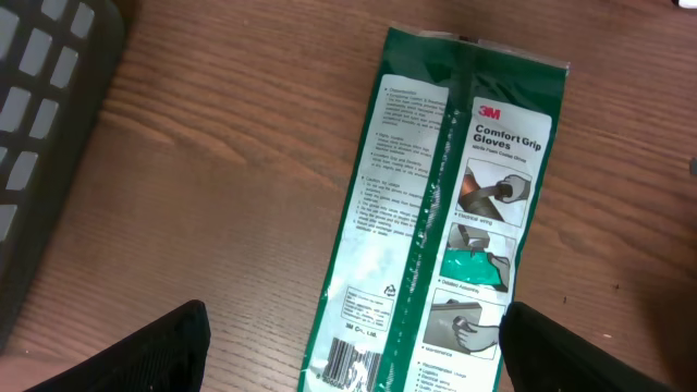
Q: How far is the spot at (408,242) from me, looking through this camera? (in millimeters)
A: 249
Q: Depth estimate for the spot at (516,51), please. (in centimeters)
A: 27.0
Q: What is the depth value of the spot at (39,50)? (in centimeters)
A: 20.8
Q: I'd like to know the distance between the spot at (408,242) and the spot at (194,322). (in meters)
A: 0.178
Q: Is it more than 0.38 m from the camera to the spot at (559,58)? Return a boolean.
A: false
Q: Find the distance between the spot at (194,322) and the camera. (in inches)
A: 3.6
